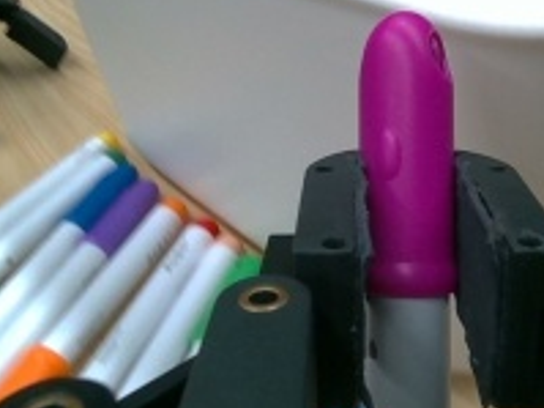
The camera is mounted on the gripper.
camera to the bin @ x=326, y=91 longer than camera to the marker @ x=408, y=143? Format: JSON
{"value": true}
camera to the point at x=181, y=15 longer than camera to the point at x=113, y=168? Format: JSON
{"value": false}
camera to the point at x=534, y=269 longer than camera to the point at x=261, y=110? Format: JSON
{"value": false}
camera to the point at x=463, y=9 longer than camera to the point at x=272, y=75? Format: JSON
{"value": true}
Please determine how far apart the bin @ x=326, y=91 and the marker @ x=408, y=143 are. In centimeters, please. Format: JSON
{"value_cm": 7.8}
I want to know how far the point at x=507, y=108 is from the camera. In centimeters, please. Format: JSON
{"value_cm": 12.3}
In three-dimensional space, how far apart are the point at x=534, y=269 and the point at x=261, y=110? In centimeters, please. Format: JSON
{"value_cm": 14.2}
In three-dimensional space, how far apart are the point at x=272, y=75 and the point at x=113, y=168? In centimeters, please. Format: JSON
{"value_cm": 16.2}
